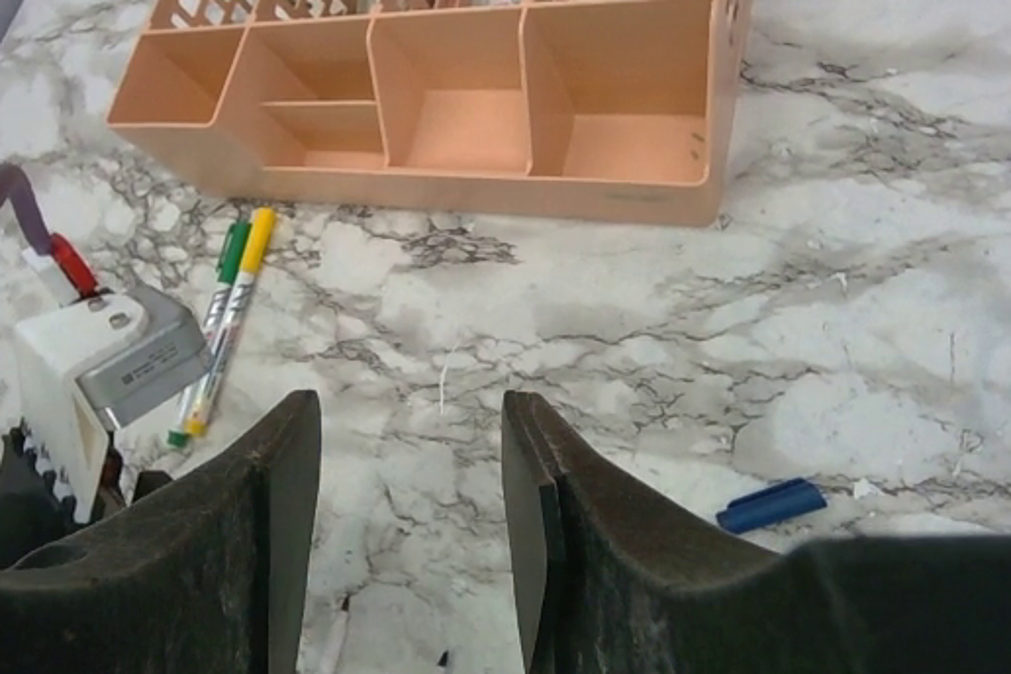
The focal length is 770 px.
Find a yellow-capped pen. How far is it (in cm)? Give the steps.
Position in the image: (261, 220)
Edge pixels: (193, 436), (267, 209)
Span in pixels = sqrt((267 - 193)**2 + (436 - 209)**2) = 239 px
True span ~ 14.1 cm
Depth = focal length * true span / span in pixels = 770 * 14.1 / 239 = 45.4 cm
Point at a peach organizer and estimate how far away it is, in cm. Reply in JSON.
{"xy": [575, 100], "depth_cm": 40.0}
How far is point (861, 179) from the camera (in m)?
0.35
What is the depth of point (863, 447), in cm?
31.0
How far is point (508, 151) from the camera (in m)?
0.40
